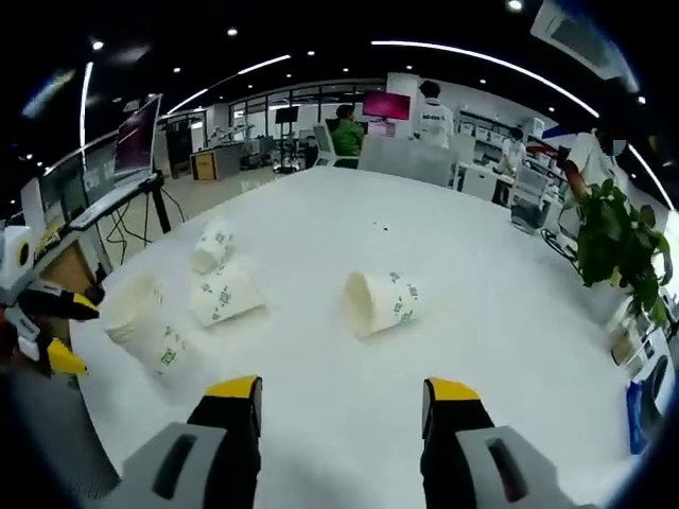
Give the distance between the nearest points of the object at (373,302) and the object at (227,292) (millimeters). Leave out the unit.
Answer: 97
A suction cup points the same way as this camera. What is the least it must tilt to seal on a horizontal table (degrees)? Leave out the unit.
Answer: 57
